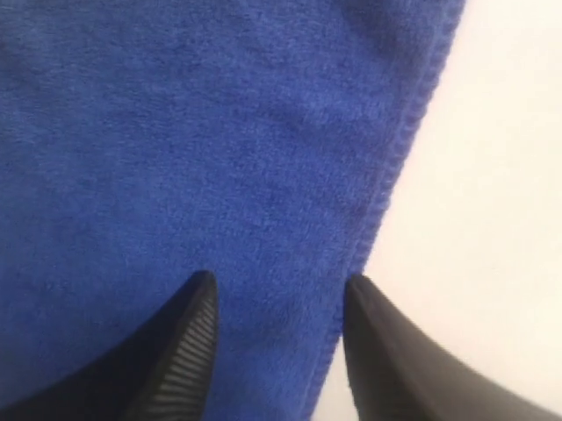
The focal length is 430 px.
### Must the jaws be moved left so they line up with the blue towel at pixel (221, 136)?
(a) Yes (b) No
(a)

### how about the blue towel, up or down from the gripper's centerline in the gripper cam?
(a) up (b) down
(a)

### How far does the arm still need to advance before the fingertips are even with the blue towel?
(a) 6.6 cm (b) 2.9 cm (c) 4.4 cm
(c)

